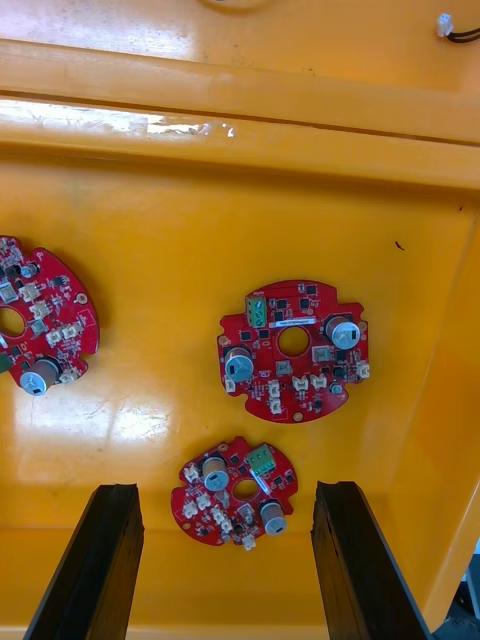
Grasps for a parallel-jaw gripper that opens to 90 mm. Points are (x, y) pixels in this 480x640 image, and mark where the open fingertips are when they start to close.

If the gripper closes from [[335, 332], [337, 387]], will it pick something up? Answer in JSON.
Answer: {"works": false, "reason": "too_narrow"}

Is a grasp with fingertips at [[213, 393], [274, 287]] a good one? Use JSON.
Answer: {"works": true}

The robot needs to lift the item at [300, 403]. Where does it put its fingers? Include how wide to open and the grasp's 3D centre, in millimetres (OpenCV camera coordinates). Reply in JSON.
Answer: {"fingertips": [[229, 410], [259, 283]], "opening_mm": 88, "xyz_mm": [8, 25, 240]}

